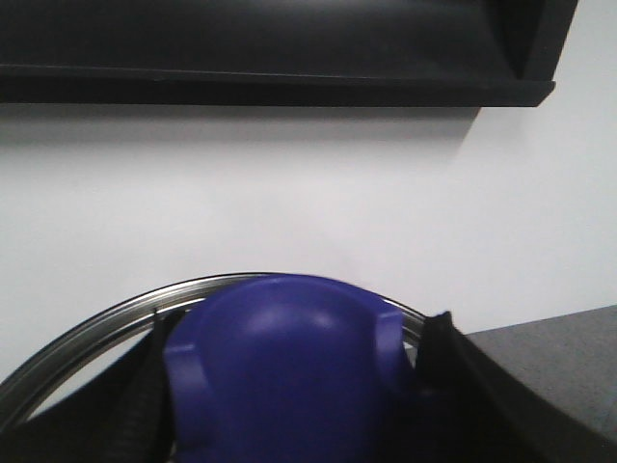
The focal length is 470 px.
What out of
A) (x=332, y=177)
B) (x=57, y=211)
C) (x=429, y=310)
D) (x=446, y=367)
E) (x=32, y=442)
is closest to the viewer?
(x=32, y=442)

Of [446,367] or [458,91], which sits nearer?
[446,367]

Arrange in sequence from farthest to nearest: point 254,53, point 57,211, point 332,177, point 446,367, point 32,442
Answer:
point 332,177 > point 57,211 > point 254,53 > point 446,367 > point 32,442

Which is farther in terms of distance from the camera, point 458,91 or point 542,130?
point 542,130

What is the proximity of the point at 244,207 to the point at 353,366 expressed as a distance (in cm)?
31.9

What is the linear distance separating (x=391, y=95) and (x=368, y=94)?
2.0 cm

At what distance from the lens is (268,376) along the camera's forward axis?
0.108m

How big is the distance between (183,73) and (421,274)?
1.147ft

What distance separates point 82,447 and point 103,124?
32.8cm

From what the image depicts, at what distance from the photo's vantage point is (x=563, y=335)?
24.20 inches

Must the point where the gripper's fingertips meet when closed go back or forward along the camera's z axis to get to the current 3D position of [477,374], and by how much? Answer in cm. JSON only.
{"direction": "back", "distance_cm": 3.2}

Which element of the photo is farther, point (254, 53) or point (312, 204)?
point (312, 204)

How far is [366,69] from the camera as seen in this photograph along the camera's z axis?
339mm

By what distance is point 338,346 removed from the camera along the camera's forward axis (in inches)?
4.43

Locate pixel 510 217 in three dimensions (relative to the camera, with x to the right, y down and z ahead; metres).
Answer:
(0.227, 0.006, 0.540)

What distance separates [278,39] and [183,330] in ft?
0.859

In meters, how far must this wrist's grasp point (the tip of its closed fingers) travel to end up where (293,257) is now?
0.343

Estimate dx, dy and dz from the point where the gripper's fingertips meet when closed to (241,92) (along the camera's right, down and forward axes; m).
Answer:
(-0.043, -0.111, 0.191)

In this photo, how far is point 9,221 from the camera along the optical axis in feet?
1.162

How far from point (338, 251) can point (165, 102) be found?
240 millimetres

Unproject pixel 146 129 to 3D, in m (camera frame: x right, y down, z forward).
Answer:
(-0.124, -0.063, 0.363)

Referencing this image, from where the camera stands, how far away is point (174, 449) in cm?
9.8

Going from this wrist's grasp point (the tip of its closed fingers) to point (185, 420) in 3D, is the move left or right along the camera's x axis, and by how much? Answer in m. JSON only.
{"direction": "left", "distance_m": 0.023}

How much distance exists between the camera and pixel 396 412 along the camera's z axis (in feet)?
0.331

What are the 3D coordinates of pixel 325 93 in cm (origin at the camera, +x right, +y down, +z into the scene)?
(1.1, -8.3, 33.0)

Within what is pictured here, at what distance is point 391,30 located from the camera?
0.357 meters

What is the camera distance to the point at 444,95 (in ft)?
1.210
